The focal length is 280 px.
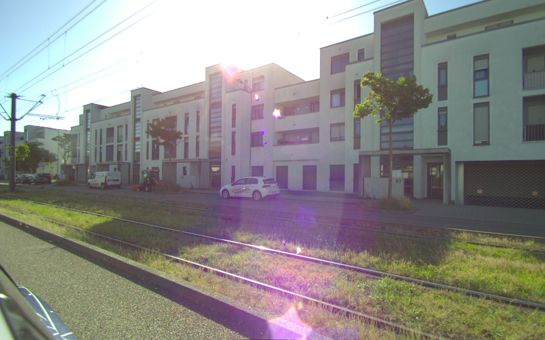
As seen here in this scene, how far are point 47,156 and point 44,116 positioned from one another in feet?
161

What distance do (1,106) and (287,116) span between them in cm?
2200

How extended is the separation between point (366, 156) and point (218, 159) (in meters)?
18.9

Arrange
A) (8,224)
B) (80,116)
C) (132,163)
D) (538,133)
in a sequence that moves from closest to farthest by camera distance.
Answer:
(8,224)
(538,133)
(132,163)
(80,116)

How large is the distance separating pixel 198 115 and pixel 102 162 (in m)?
23.4

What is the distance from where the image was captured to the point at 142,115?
38.8m

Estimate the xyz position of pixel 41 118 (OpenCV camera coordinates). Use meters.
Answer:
(-18.21, -3.91, 22.70)

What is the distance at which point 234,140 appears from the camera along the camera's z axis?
95.9 feet

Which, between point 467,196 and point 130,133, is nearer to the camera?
point 467,196

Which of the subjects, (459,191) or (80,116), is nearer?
(459,191)

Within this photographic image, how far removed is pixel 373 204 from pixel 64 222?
12.4m

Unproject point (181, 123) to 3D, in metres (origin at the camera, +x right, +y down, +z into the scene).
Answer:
(-10.40, -5.33, 34.00)

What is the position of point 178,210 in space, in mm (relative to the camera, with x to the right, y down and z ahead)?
(-3510, 1578, 11083)

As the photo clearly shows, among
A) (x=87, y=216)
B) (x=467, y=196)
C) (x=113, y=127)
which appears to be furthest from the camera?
(x=113, y=127)

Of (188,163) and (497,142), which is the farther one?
(188,163)

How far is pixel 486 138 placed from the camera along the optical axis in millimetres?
16692

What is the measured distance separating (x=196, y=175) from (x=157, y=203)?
1982 cm

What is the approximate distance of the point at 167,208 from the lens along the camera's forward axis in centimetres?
1152

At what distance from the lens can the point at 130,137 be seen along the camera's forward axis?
40420mm

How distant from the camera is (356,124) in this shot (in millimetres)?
21632

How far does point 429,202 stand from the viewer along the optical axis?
14.8 metres

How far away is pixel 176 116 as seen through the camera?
34.8 meters

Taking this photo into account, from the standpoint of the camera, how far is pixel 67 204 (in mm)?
12907
